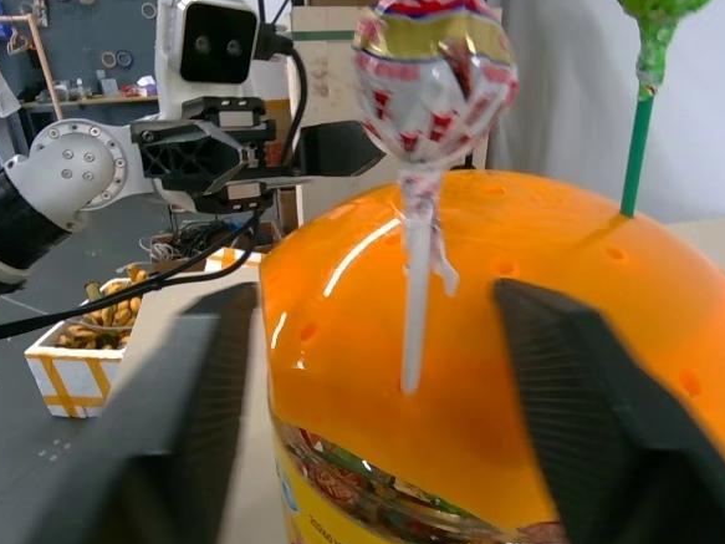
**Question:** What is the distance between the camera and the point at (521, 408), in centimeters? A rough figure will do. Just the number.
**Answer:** 9

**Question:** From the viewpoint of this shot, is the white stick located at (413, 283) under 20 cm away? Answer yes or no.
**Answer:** yes

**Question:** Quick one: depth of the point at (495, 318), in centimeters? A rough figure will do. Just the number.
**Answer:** 11

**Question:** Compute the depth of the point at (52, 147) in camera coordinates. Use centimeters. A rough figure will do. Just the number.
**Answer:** 29

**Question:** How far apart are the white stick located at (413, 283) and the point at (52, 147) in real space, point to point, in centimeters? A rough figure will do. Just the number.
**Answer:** 29

